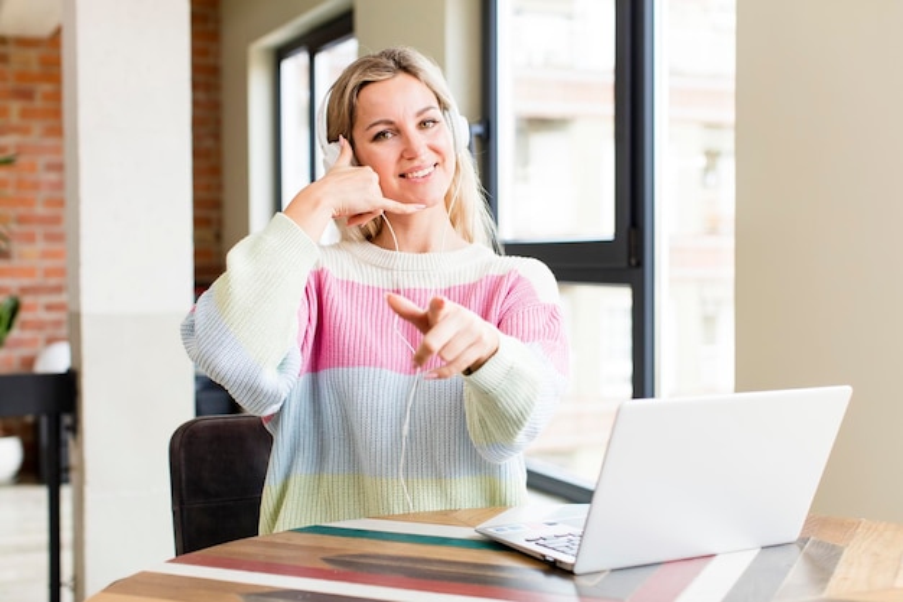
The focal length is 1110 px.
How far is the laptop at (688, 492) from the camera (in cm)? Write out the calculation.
Edges: (477, 527), (821, 477)
True span ~ 36.4 cm
Apparent span = sqrt((821 - 477)**2 + (527 - 477)**2) = 348 px
Depth = focal length * true span / apparent span = 1110 * 36.4 / 348 = 116.1 cm
